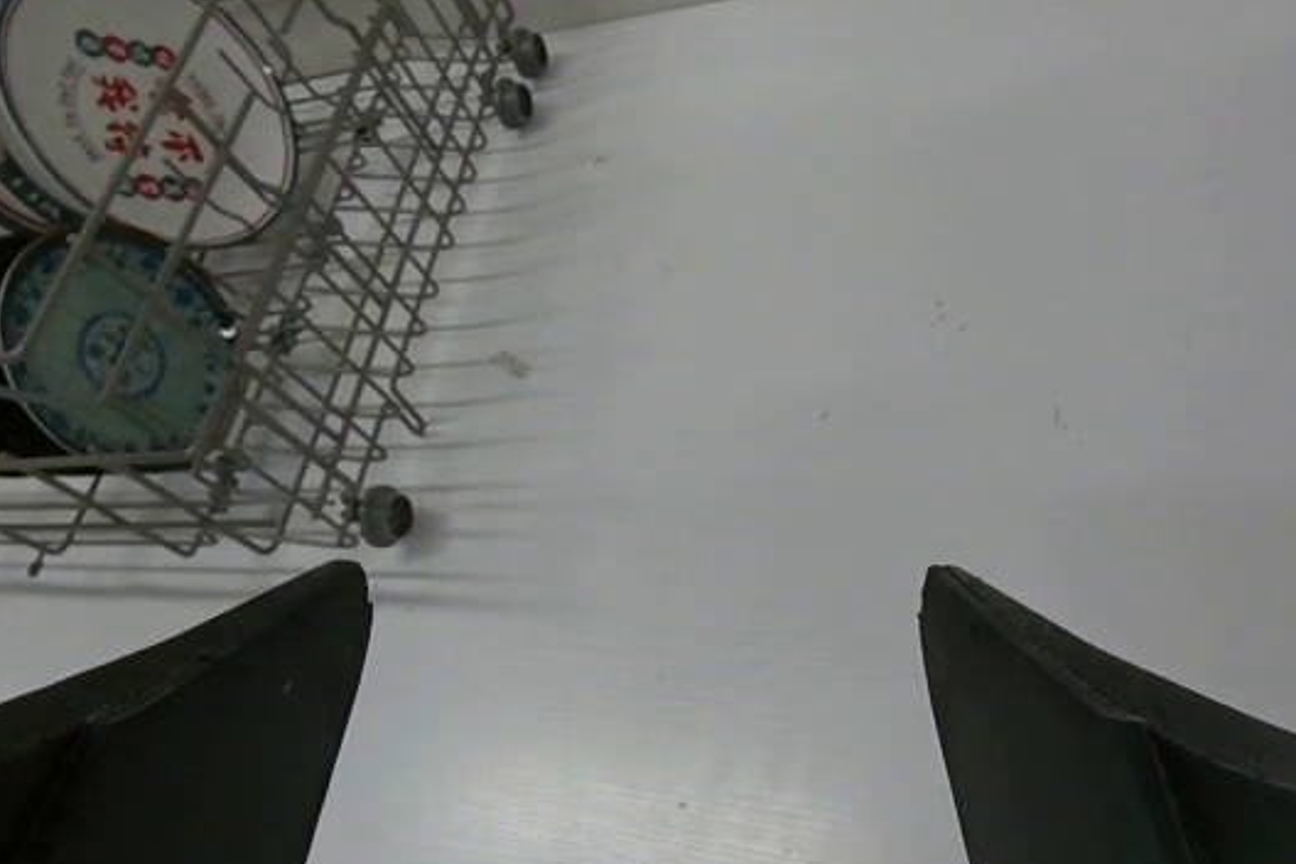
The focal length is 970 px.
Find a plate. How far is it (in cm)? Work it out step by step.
Pixel: (182, 359)
Opposite edges: (115, 231), (115, 452)
Size in the image = 452 - 231 = 221 px
Actual size ≈ 13.2 cm
Depth = focal length × actual size / size in the image = 970 × 13.2 / 221 = 57.9 cm
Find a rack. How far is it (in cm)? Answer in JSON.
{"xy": [435, 40], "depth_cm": 74.6}
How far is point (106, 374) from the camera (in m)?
0.557
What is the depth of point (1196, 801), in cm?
6.9
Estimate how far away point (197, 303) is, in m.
0.612
